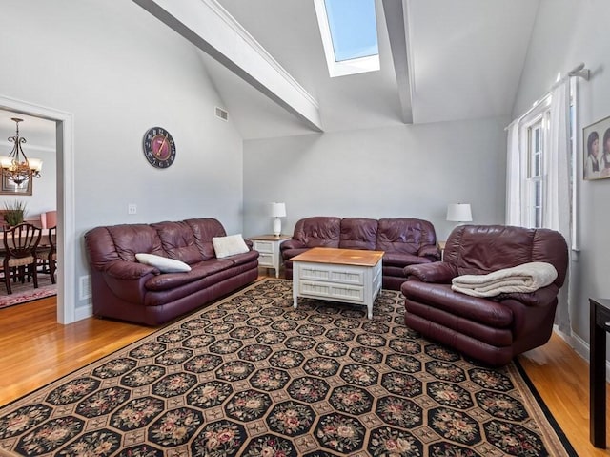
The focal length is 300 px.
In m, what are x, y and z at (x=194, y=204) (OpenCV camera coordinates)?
(-1.77, -0.38, 4.89)

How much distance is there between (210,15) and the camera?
2.63 m

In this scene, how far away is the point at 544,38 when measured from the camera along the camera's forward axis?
3.19 metres

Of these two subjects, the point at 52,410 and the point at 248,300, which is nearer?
the point at 52,410

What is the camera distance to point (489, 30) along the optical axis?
3578mm

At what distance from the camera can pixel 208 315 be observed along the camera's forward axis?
3.27 m

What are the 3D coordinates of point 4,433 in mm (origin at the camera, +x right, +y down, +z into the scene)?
(-1552, 1057, 1572)

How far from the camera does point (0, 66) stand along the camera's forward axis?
2.54m

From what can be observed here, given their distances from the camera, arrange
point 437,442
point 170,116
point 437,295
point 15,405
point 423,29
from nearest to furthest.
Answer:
point 437,442, point 15,405, point 437,295, point 423,29, point 170,116

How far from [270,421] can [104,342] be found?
185 centimetres

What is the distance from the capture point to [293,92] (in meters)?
4.41

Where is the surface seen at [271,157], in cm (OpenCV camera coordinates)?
(-66, -138, 595)

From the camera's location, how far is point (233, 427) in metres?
1.61

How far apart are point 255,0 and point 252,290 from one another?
345 centimetres

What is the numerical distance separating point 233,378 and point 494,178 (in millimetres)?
4598

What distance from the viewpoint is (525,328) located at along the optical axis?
6.96 feet

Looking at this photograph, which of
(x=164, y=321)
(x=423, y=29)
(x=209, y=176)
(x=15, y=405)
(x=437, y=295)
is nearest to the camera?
(x=15, y=405)

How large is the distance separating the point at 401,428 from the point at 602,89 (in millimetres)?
2703

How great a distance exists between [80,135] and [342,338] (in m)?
3.33

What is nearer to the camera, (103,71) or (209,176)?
(103,71)

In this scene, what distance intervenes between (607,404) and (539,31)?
3590 millimetres

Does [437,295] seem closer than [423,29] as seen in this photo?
Yes

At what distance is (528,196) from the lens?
3.79 metres
